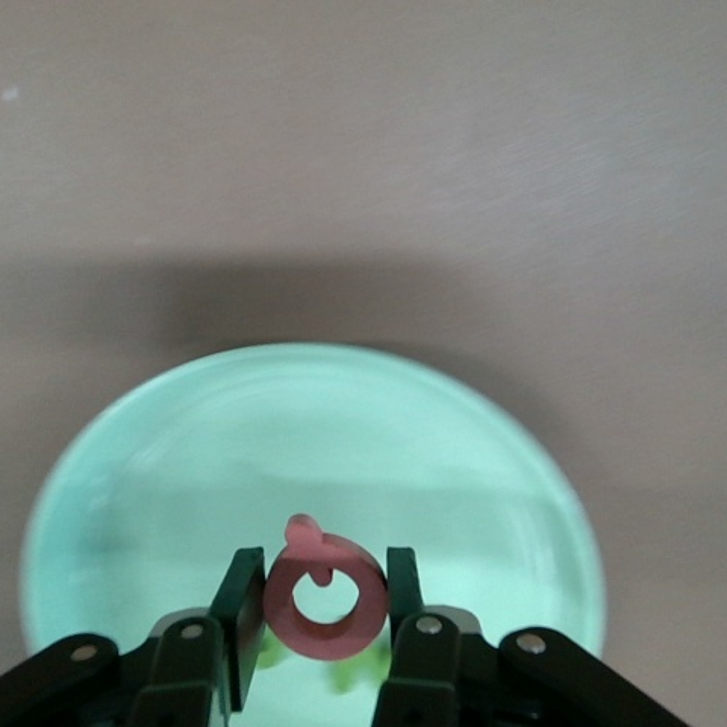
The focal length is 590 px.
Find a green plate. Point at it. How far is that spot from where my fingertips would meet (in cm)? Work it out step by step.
Where the fingertips would meet: at (323, 579), depth ≈ 16.4 cm
Green plate: at (364, 439), depth ≈ 20.4 cm
Forward = object depth - fingertip depth = 20.4 - 16.4 = 4.0 cm
Right of the fingertips ≈ 1.1 cm
Down from the fingertips ≈ -3.4 cm
Total distance = √(forward² + right² + down²) = √(4.0² + 1.1² + (-3.4)²) = 5.4 cm
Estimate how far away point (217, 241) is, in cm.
20.0
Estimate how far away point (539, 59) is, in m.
0.18
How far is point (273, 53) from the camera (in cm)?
18.7
